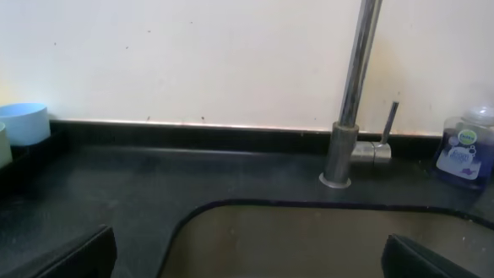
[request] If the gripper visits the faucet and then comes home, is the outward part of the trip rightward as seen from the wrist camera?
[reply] yes
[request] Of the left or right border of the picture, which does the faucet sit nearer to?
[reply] right
